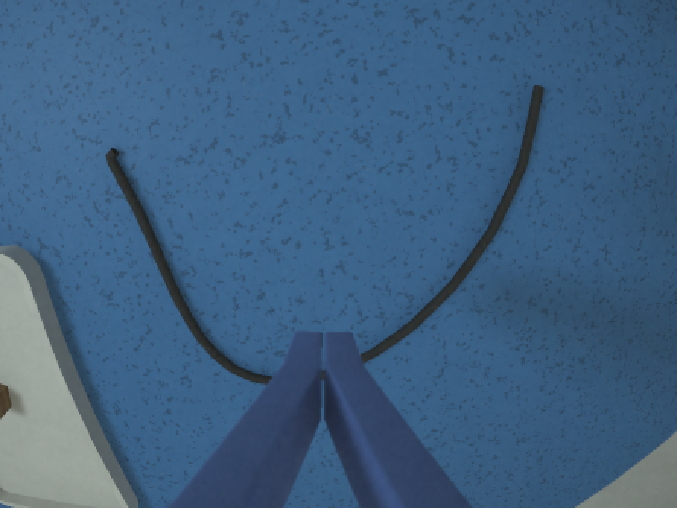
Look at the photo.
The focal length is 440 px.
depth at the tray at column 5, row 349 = 24.4 cm
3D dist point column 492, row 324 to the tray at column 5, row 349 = 33.1 cm
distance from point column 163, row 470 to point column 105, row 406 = 6.7 cm
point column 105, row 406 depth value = 26.3 cm
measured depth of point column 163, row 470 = 28.4 cm
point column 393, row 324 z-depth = 25.0 cm
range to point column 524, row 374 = 26.8 cm
